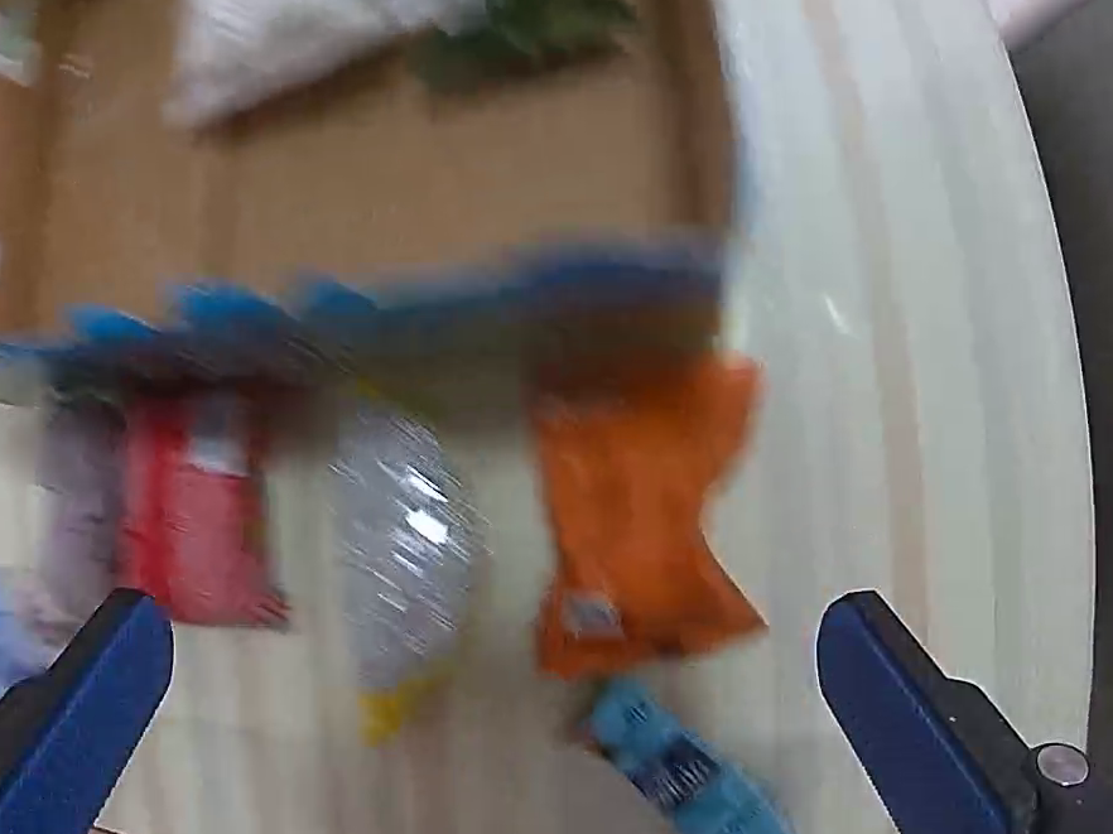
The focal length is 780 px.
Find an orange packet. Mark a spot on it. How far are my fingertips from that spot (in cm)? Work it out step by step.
Where the fingertips would meet: pixel (499, 586), depth ~ 12.9 cm
Orange packet: pixel (635, 458), depth ~ 23.6 cm
Forward = object depth - fingertip depth = 23.6 - 12.9 = 10.7 cm
Right of the fingertips ~ 4.3 cm
Down from the fingertips ~ -1.0 cm
Straight-line distance = sqrt(forward**2 + right**2 + down**2) = sqrt(10.7**2 + 4.3**2 + (-1.0)**2) = 11.6 cm
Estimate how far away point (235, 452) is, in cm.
28.0
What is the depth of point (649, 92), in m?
0.263
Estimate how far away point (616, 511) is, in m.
0.234
